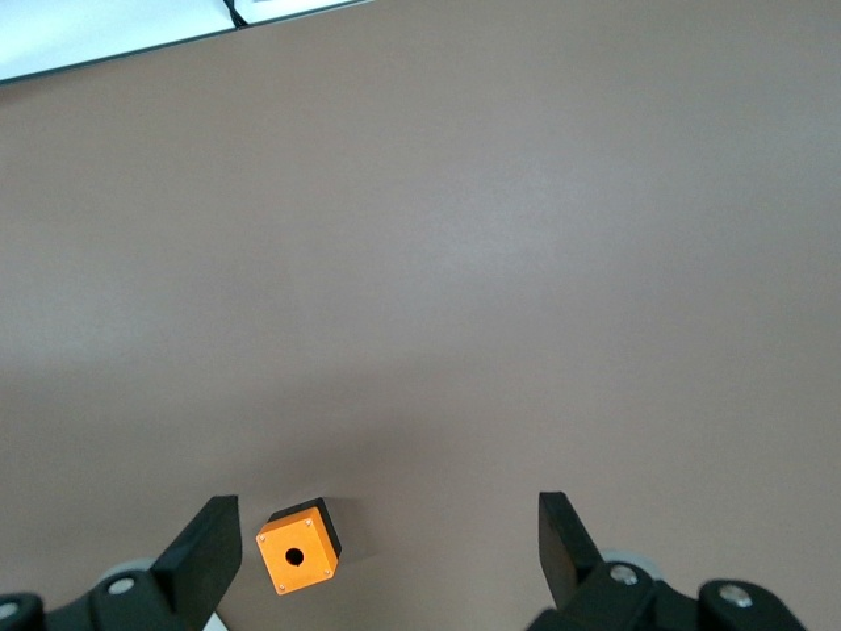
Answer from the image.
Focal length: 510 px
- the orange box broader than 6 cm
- Yes.
